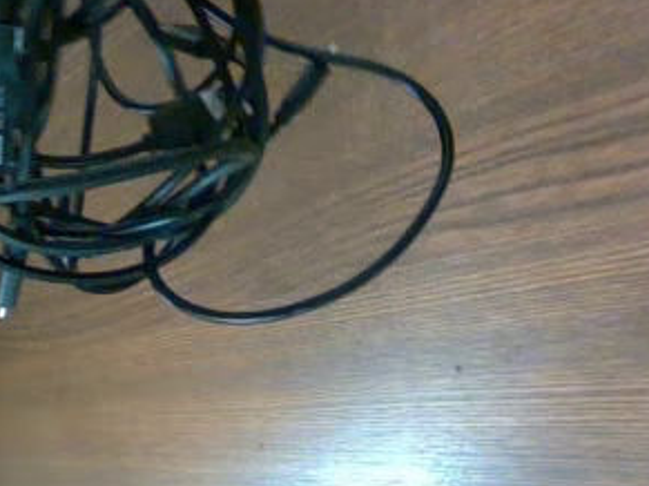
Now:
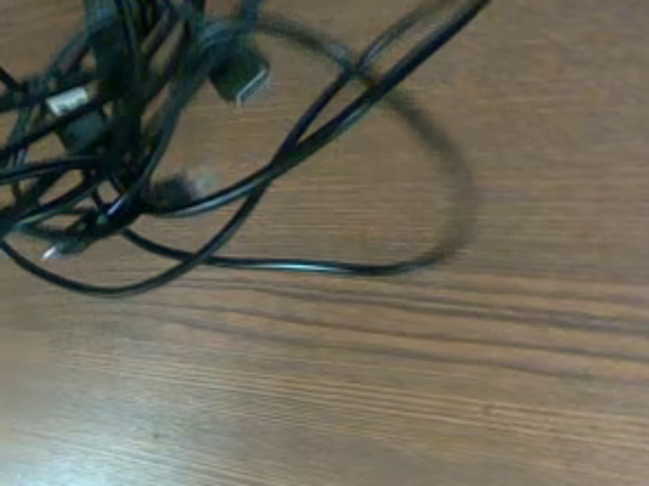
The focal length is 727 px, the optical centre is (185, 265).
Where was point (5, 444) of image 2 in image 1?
[290, 423]
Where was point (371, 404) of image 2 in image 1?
out of view
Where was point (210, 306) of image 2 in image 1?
[481, 196]
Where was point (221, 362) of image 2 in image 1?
[515, 257]
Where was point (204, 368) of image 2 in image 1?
[494, 273]
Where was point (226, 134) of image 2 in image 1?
out of view
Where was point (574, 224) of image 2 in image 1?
out of view
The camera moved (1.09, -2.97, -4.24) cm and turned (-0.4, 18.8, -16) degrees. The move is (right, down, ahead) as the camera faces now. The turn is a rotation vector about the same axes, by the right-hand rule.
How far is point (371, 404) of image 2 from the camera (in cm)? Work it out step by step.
In image 1: out of view, so can't triangulate
Depth by eye ≈ 31.3 cm
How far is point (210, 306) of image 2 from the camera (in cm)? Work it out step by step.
In image 1: (481, 196)
Lens distortion: small
With the camera's turn undone = (481, 196) rotated by (0.4, -18.8, 16) degrees = (238, 243)
Shift in y = 243 - 306 = -63 px
Pixels from centre = 243 - 265 = -22 px
Depth = (focal length * move down - pixels from centre * move ahead) / shift = (727 * (-2.97) - (-22) * (-4.24)) / (-63) = (-2159.19 - 93.28) / (-63) = -2252.47 / (-63) = 35.8 cm
